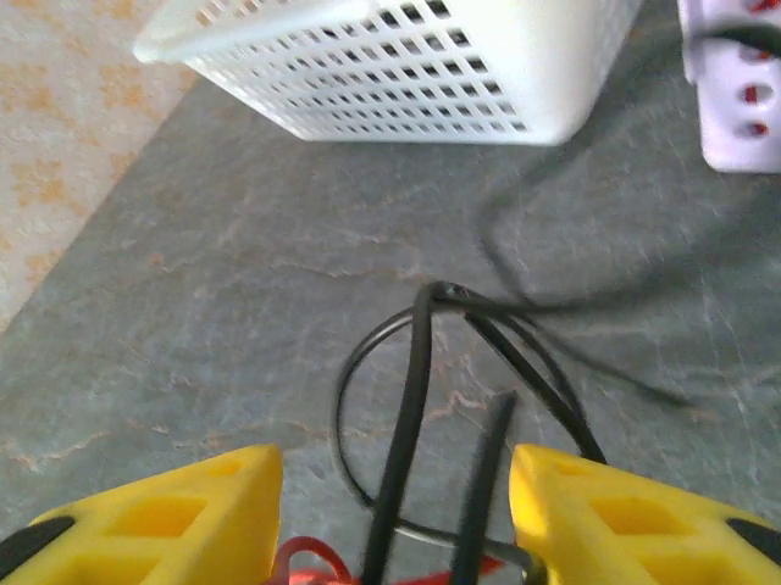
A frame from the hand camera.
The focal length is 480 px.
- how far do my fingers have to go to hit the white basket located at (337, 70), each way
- Left by 2.5 centimeters; up by 6.8 centimeters; forward by 15.6 centimeters
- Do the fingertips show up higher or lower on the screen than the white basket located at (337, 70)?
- Lower
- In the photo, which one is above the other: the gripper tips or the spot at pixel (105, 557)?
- The gripper tips
